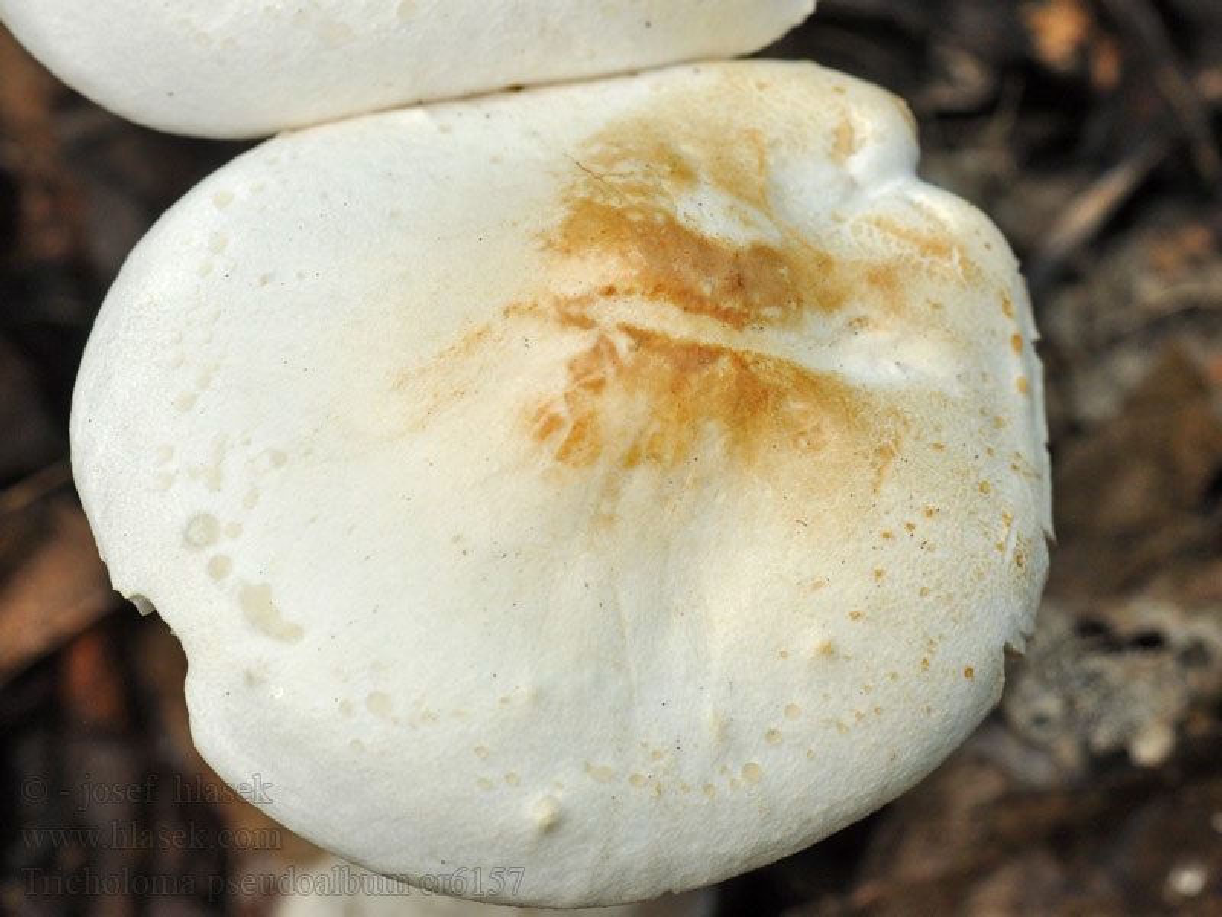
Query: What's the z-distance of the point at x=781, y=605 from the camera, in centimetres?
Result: around 13 centimetres
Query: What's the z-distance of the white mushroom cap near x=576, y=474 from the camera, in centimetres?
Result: around 13 centimetres
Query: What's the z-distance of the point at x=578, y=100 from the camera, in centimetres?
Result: around 15 centimetres
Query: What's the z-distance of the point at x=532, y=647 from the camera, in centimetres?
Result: around 12 centimetres
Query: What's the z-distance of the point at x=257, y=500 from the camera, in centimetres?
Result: around 13 centimetres
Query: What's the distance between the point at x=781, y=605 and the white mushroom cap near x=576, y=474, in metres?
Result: around 0.02 metres
